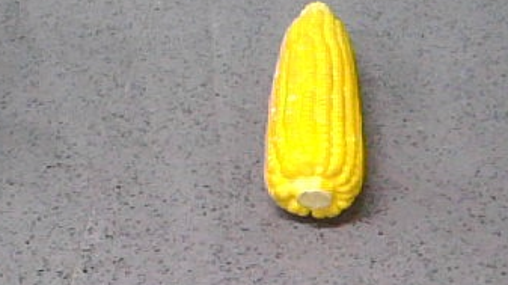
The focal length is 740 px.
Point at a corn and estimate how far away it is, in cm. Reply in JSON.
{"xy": [312, 140], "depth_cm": 36.9}
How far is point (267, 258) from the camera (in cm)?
37.4
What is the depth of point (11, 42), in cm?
51.6
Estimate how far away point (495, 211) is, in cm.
39.1
